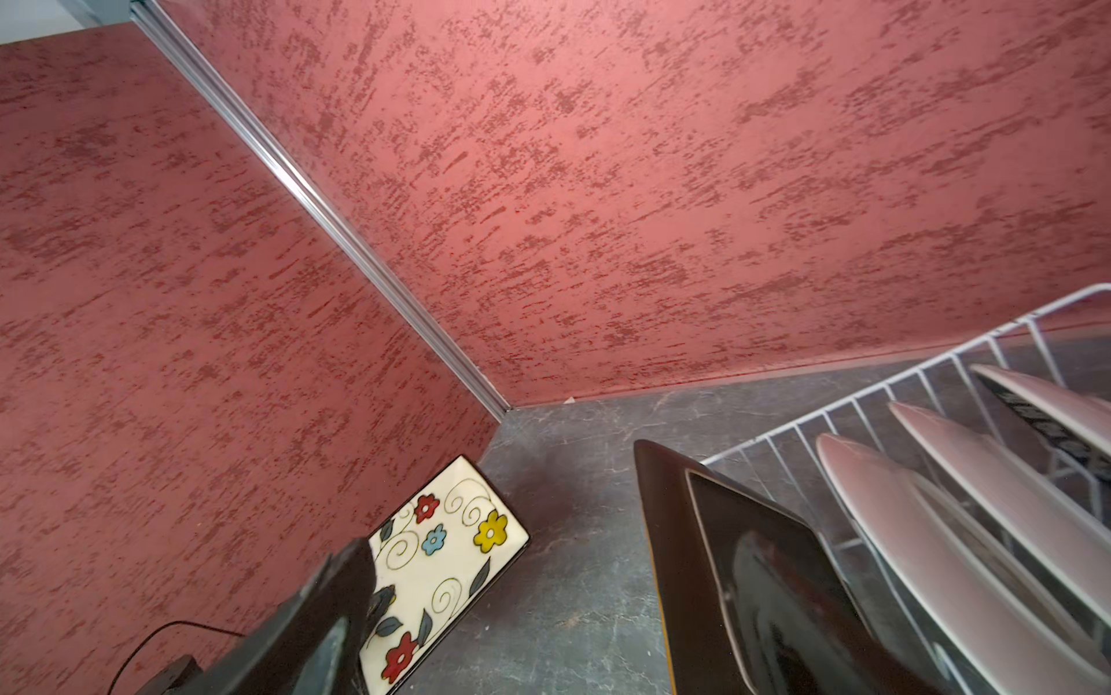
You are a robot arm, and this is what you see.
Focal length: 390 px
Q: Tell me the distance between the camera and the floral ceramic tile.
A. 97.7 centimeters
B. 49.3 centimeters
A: B. 49.3 centimeters
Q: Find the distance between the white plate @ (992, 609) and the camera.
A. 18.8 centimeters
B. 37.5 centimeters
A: A. 18.8 centimeters
